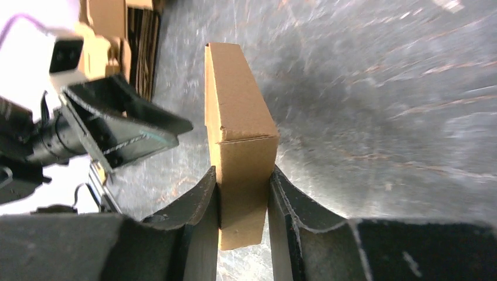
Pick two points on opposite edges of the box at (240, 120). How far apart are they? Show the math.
Physical size ≈ 14.2 cm
Edges: (232, 44), (255, 244)
Size in pixels = √((255 - 232)² + (244 - 44)²) = 201 px
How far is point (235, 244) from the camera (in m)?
0.145
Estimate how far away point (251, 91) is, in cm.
13.5
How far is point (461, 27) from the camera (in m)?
0.142
